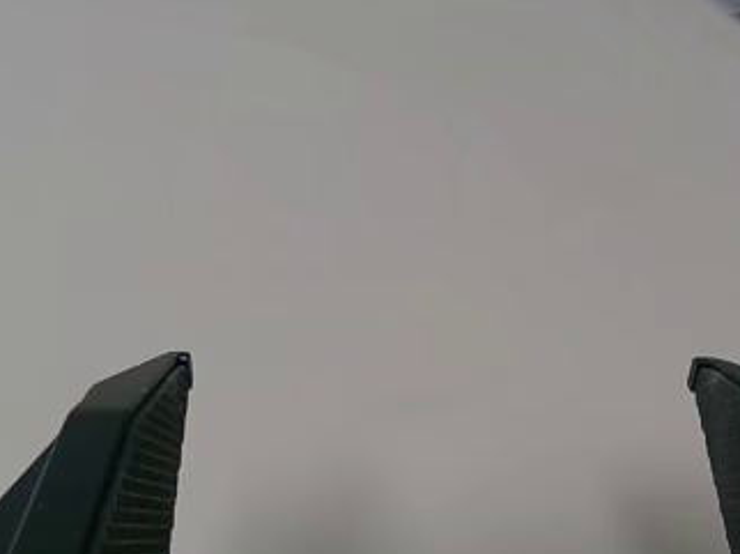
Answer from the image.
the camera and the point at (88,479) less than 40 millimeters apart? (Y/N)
N

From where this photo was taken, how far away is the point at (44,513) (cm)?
9.0

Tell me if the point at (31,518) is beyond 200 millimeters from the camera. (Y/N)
N

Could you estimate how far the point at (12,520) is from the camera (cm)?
9.1

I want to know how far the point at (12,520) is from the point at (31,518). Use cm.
0.2

